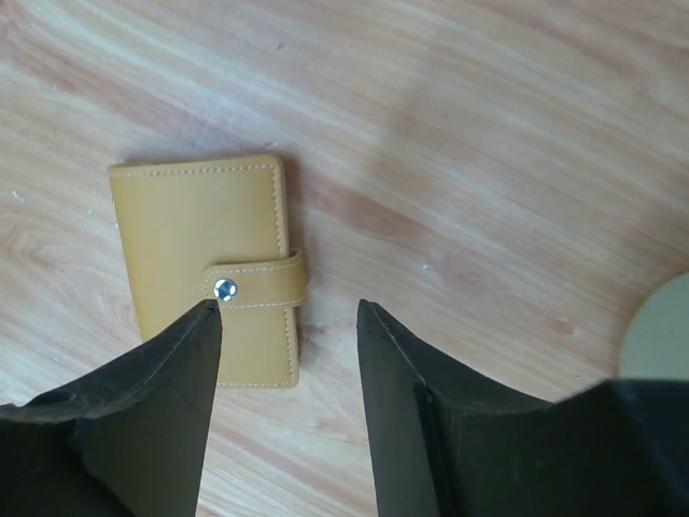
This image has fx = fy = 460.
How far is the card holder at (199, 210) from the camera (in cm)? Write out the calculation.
True size ≈ 10.2 cm
Edges: (197, 162), (235, 385)
Size in pixels = sqrt((235 - 197)^2 + (385 - 162)^2) = 226 px
Depth = focal length * true size / size in pixels = 460 * 10.2 / 226 = 20.8 cm
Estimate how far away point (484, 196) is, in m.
0.183
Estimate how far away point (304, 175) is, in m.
0.193
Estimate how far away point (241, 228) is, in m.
0.192
